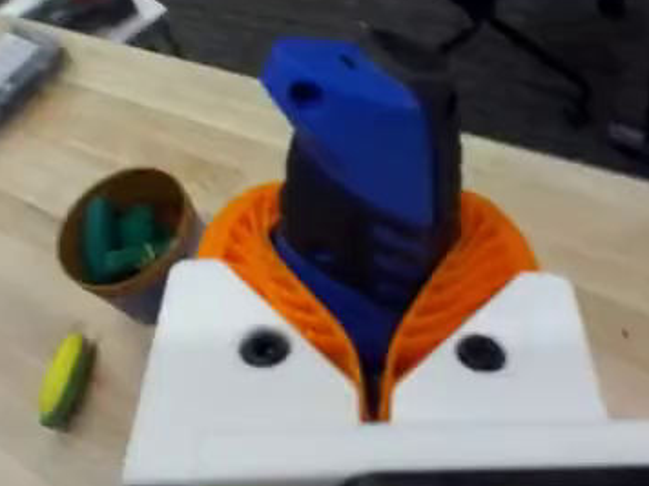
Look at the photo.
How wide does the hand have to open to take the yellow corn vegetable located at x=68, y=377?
4.2 centimeters
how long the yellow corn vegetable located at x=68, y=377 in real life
9.4 centimeters
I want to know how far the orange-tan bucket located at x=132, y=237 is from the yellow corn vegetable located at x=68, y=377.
15.0 centimeters
